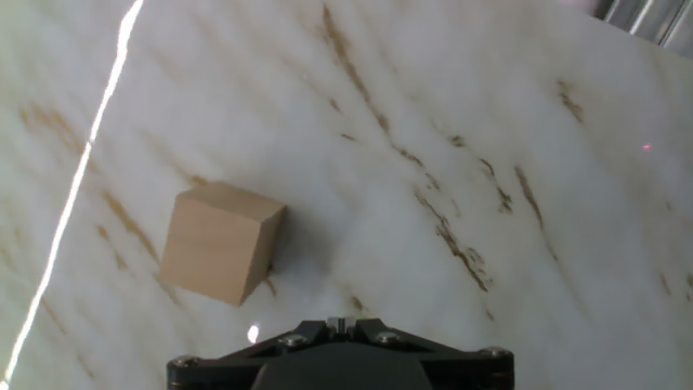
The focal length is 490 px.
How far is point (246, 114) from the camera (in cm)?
34.3
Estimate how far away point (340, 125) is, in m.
0.335
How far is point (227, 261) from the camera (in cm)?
30.0
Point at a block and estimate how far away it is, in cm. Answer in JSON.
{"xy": [224, 218], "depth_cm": 29.7}
